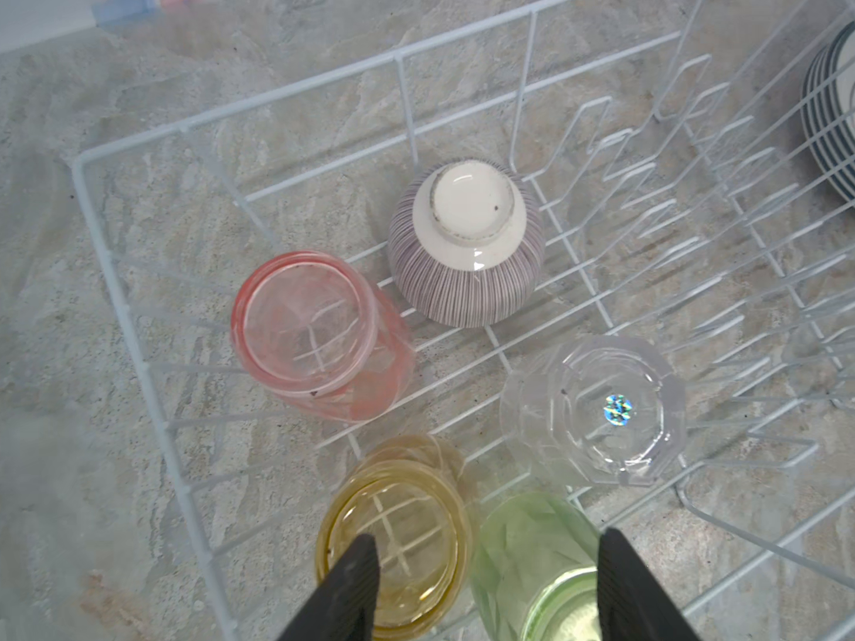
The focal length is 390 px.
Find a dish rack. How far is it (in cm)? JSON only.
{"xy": [831, 331], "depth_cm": 32.8}
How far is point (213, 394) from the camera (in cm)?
27.3
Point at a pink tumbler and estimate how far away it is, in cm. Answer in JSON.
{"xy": [319, 333], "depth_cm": 17.7}
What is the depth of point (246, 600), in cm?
24.8
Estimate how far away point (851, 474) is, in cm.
30.3
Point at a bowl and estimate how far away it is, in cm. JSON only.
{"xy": [467, 233], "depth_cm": 22.4}
